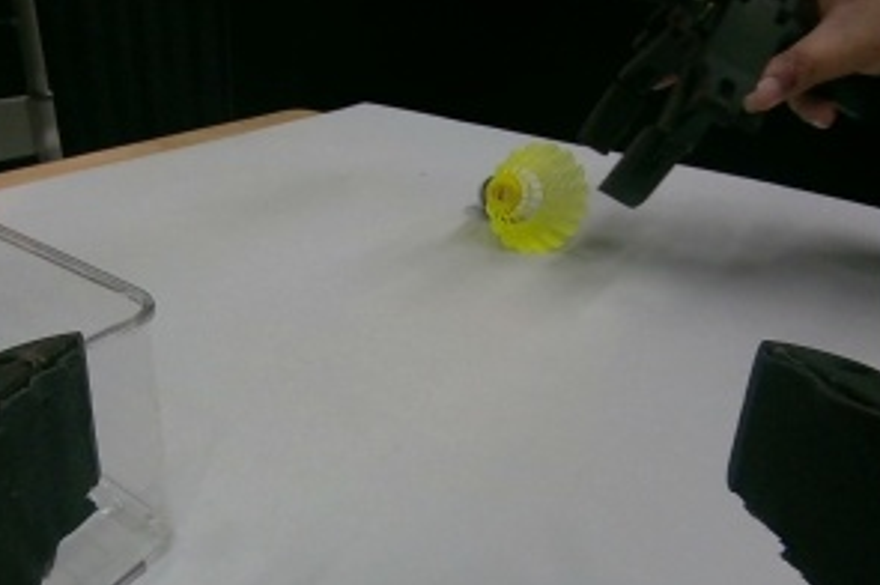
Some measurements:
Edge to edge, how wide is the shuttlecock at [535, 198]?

I'd put it at 6.4 cm.

